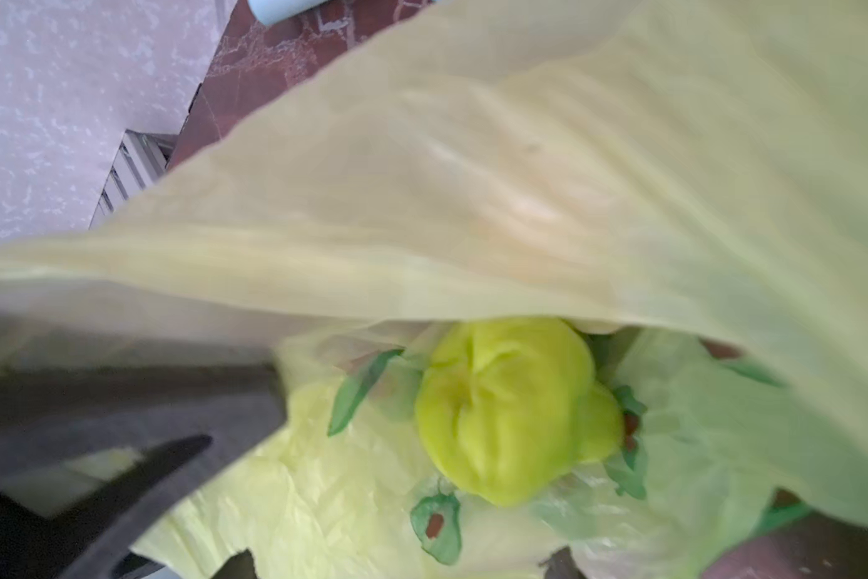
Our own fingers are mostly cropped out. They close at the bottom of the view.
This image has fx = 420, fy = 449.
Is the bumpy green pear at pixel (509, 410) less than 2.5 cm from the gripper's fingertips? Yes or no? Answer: no
